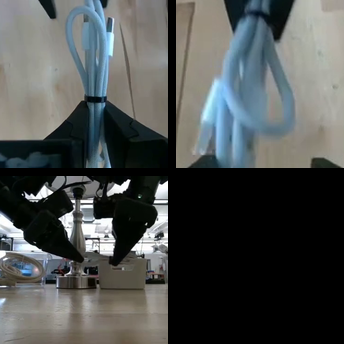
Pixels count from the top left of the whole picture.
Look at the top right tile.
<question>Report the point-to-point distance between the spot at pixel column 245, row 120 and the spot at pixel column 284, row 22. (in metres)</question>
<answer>Estimated: 0.052m.</answer>
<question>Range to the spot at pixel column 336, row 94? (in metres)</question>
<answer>0.201m or so.</answer>
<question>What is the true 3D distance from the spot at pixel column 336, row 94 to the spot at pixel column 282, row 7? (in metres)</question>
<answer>Close to 0.083m.</answer>
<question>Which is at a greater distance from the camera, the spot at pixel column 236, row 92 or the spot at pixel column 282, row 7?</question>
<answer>It would be the spot at pixel column 282, row 7.</answer>
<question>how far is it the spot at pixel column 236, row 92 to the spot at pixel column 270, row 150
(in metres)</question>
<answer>About 0.083m apart.</answer>
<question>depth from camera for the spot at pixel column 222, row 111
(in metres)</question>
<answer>Roughly 0.106m from the viewpoint.</answer>
